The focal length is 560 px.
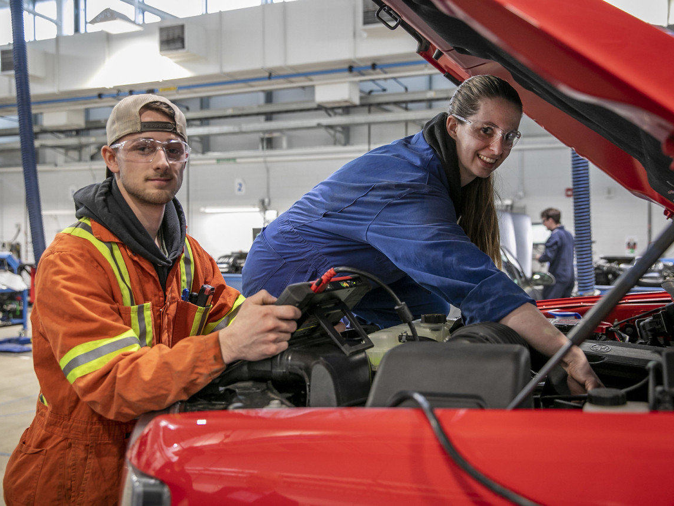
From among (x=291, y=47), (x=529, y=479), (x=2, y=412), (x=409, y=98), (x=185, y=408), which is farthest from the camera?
(x=409, y=98)

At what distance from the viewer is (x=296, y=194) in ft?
38.1

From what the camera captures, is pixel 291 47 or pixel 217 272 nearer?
pixel 217 272

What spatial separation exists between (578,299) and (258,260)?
1.49 meters

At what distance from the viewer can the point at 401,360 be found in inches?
34.5

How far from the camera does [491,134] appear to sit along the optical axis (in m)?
1.47

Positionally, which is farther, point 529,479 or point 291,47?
point 291,47

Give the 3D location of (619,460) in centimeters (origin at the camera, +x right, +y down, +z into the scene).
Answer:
(32, 23, 63)

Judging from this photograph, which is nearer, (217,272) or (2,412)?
(217,272)

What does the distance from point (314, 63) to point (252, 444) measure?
22.4 ft

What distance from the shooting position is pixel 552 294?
6328mm

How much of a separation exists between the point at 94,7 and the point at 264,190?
4.63 metres

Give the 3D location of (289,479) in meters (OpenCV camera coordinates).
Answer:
(-0.06, 0.31, 0.76)

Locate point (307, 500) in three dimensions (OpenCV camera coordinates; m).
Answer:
(-0.04, 0.33, 0.75)

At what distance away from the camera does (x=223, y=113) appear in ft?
33.8

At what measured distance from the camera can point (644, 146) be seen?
105cm

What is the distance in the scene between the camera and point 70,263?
4.23ft

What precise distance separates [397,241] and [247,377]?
0.49m

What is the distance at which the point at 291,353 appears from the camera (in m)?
1.20

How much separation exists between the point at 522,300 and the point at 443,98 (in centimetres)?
880

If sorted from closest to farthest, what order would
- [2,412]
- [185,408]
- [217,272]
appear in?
1. [185,408]
2. [217,272]
3. [2,412]

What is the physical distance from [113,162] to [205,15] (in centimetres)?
686

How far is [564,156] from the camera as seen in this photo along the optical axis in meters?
10.1
